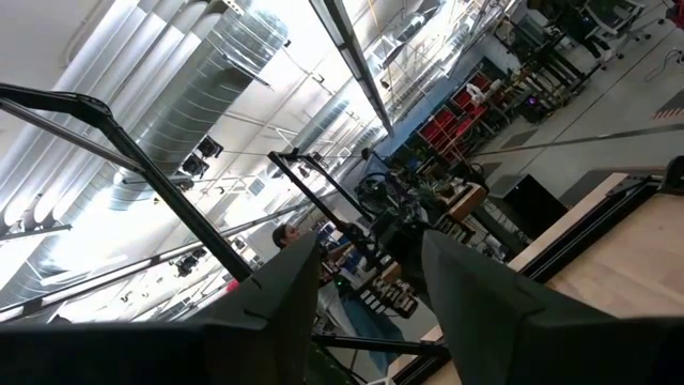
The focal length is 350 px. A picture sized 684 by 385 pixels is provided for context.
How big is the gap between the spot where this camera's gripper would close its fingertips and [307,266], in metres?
0.032

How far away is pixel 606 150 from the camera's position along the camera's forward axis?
2971 mm

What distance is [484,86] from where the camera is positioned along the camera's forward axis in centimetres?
534.0

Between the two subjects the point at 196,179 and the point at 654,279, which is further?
the point at 196,179

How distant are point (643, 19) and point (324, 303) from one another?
5326 mm

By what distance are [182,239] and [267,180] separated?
146.1 cm

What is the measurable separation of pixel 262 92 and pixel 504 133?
372.5 centimetres

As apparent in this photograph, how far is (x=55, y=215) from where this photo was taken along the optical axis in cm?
240.5

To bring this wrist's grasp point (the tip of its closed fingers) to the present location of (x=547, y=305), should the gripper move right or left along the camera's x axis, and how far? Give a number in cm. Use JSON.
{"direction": "right", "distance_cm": 2.7}

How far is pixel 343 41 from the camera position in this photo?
3603 mm

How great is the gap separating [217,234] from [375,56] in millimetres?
4900

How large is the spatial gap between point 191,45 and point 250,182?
297.2 centimetres

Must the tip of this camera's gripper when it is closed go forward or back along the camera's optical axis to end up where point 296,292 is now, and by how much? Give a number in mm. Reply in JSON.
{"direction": "back", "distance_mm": 35}

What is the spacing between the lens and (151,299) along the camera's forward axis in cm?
468.3

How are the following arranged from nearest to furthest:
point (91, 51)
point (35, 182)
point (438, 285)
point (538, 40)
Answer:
point (438, 285) → point (91, 51) → point (35, 182) → point (538, 40)

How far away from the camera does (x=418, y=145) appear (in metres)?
5.294

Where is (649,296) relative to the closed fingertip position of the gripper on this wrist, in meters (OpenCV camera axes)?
(0.399, 0.121, 0.345)

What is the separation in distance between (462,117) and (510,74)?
0.965 m

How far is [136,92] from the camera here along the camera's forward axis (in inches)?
84.42

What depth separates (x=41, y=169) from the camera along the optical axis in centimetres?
201.9

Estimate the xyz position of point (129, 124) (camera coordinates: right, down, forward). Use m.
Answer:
(-1.386, -0.440, 2.259)

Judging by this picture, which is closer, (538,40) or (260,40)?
(260,40)

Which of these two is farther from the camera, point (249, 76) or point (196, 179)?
point (196, 179)

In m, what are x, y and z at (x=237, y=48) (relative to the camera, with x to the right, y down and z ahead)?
(-0.784, -1.088, 2.628)

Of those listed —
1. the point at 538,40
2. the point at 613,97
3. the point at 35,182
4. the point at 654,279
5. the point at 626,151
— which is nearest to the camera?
the point at 654,279

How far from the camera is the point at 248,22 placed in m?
2.530

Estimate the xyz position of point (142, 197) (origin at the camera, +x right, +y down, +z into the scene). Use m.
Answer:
(-1.703, 0.050, 2.960)
